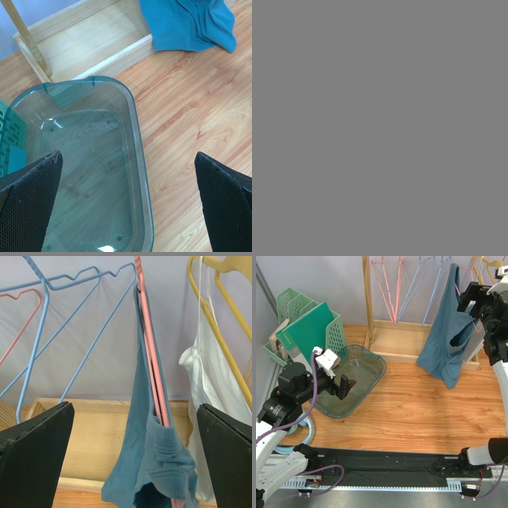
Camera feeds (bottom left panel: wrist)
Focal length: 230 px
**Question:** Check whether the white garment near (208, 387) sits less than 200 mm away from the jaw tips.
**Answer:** nope

